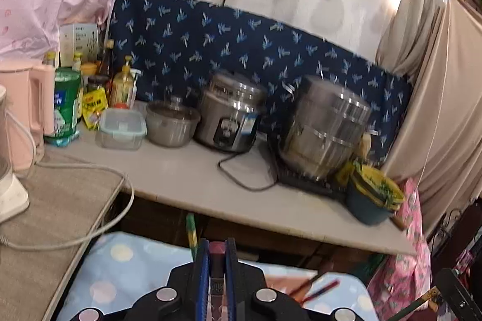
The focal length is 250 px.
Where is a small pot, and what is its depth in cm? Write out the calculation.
Location: (171, 122)
Opposite edges: (146, 121), (198, 121)
Size in pixels = 198 - 146 = 52 px
Real size ≈ 17.2 cm
Depth = focal length * real size / size in pixels = 250 * 17.2 / 52 = 82.7 cm
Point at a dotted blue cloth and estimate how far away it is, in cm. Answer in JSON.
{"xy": [123, 267], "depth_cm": 44.9}
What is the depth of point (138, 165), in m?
0.69
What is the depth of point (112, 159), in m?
0.68
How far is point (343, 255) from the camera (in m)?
0.87
